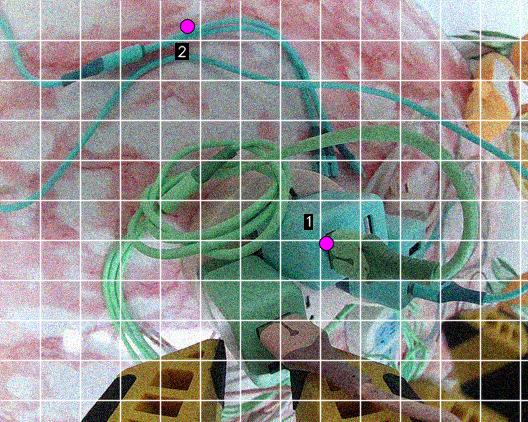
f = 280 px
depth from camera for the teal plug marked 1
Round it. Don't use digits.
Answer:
Nine centimetres.
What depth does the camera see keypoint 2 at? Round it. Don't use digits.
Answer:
Twelve centimetres.
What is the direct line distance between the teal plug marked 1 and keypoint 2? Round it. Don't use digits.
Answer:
Thirteen centimetres.
